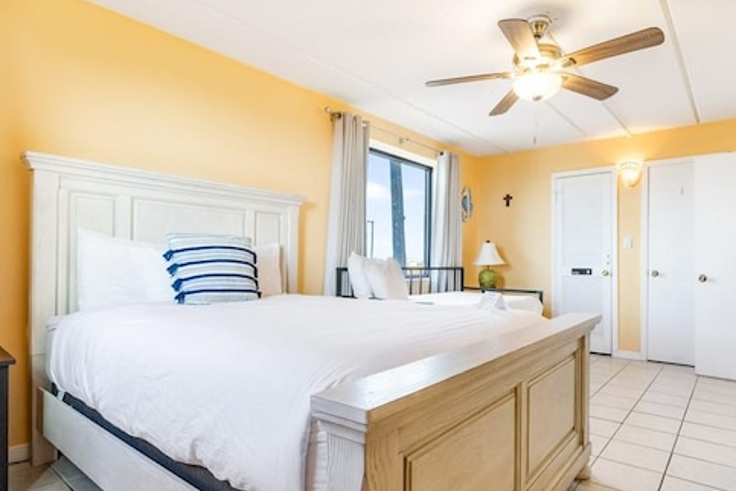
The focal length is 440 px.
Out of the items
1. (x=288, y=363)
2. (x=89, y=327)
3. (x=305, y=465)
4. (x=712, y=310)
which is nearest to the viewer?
(x=305, y=465)

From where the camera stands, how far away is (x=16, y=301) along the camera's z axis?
2.37m

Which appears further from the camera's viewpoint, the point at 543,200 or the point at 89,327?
the point at 543,200

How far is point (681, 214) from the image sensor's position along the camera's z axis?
14.0 feet

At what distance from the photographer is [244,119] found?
3.34 metres

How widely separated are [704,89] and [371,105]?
9.11 feet

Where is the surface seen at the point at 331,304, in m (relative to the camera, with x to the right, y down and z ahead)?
(-0.18, 0.31, 2.27)

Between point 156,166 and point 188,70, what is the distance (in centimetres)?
69

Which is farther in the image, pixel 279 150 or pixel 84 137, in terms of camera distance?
pixel 279 150

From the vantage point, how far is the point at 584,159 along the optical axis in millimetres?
4953

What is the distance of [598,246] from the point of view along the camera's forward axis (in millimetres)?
4808

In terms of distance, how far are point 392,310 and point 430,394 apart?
1.21 metres

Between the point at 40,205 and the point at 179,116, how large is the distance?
1.00 metres

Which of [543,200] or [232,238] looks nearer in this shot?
[232,238]

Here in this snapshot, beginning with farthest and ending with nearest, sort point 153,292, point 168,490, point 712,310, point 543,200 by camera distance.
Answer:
point 543,200, point 712,310, point 153,292, point 168,490

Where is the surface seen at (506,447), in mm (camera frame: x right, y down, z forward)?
(435, 632, 1304)

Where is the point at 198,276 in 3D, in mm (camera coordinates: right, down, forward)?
(-850, 166, 2303)

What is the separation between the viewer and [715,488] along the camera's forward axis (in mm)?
1832

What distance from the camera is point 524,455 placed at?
141 cm

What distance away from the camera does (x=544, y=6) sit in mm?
2430

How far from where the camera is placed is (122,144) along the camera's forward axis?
109 inches

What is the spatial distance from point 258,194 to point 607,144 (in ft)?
12.8

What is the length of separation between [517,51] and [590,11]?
525 millimetres
